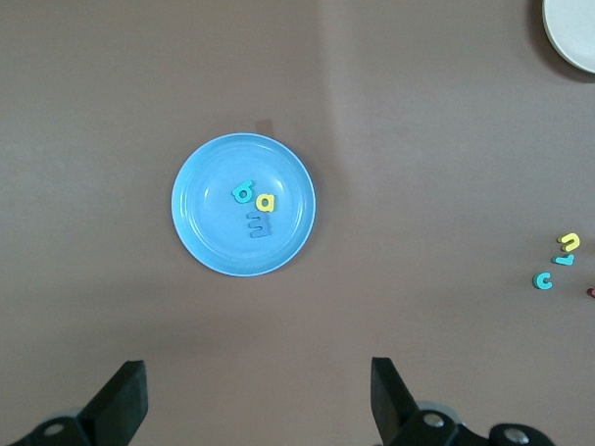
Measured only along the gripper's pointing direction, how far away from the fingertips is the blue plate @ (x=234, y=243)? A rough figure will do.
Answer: ~0.38 metres
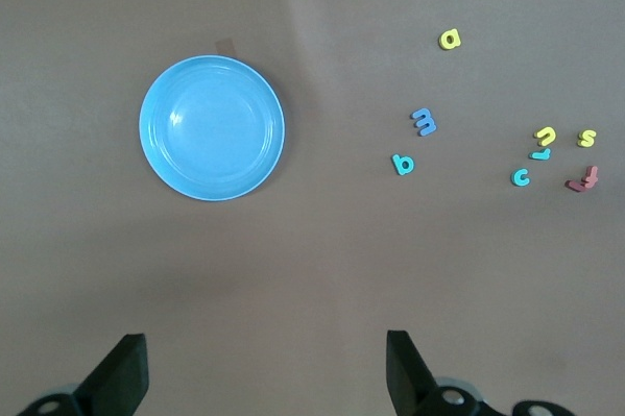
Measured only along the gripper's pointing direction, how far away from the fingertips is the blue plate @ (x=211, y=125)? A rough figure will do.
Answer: ~0.42 metres
